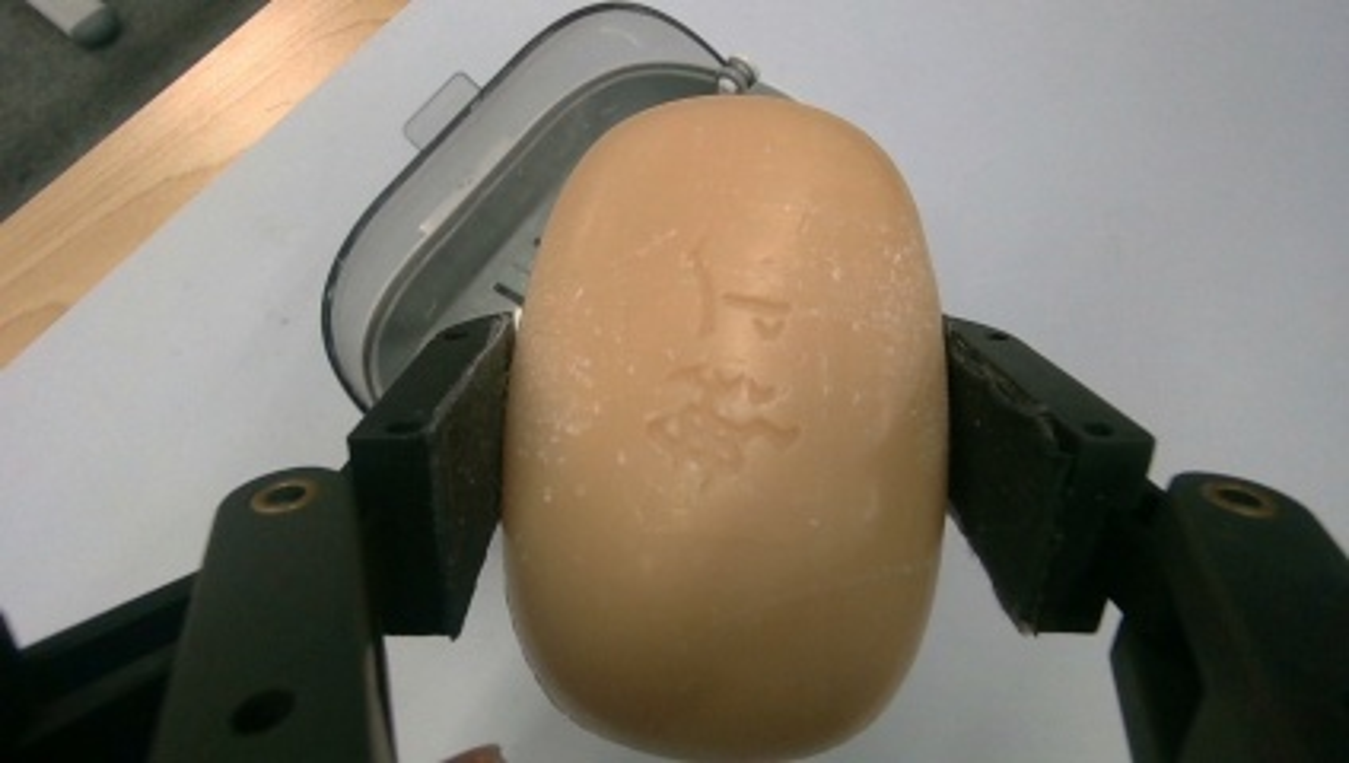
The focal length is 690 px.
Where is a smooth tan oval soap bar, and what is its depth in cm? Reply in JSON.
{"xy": [726, 405], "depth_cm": 7.9}
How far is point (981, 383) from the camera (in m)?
0.090
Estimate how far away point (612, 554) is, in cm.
7.9
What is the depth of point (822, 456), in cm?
7.9
